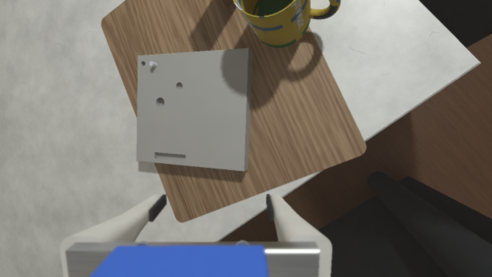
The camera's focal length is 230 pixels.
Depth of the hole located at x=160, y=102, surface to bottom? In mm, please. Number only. 8
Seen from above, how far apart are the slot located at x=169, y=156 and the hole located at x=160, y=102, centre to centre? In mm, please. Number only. 76
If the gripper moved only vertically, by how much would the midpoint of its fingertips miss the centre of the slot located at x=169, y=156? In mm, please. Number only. 135
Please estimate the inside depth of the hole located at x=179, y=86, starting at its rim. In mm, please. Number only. 5
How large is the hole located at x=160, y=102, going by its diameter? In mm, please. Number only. 14
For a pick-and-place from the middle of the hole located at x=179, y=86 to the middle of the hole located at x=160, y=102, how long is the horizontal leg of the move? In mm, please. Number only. 37
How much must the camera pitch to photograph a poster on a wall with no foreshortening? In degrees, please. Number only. 72
